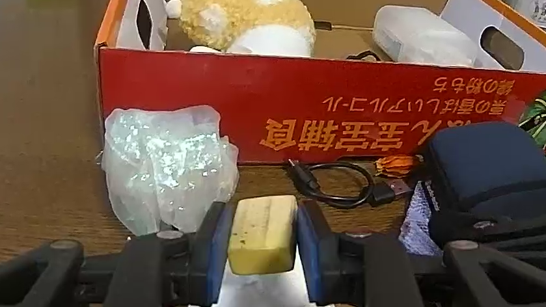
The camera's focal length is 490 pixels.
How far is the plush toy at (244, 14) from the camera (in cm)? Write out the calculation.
True span ≈ 10.8 cm
Edges: (167, 10), (311, 18)
Span in pixels = sqrt((311 - 167)^2 + (18 - 10)^2) = 144 px
Distance = focal length * true span / span in pixels = 490 * 10.8 / 144 = 36.8 cm
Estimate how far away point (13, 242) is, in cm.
20.6
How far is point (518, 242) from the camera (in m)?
0.15
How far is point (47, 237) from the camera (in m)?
0.21
